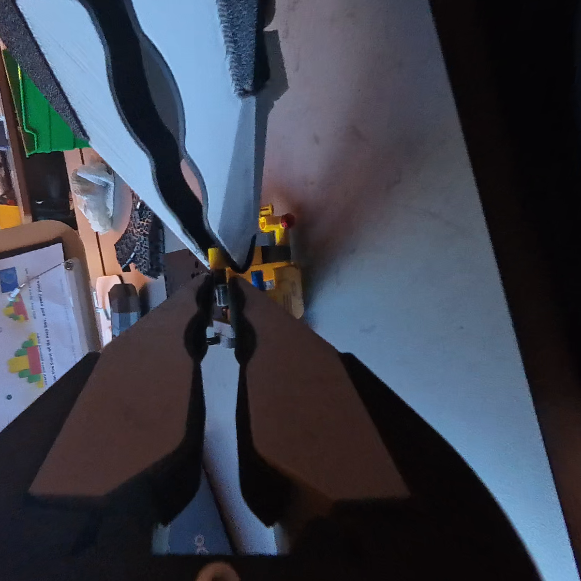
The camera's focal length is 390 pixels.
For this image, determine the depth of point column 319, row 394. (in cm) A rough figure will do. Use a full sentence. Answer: Measured from the camera, point column 319, row 394 is 8 centimeters away.
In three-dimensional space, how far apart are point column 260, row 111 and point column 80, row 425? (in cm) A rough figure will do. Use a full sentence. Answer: The segment joining point column 260, row 111 and point column 80, row 425 has a length of 9 centimeters.
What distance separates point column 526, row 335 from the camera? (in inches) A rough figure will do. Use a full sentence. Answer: The distance between the lens and point column 526, row 335 is 6 inches.
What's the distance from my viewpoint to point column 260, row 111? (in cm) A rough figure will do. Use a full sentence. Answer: Measured from the camera, point column 260, row 111 is 11 centimeters away.
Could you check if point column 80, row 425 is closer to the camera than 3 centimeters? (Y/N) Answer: N.
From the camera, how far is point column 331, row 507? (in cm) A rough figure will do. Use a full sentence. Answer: In camera coordinates, point column 331, row 507 has a depth of 6 centimeters.
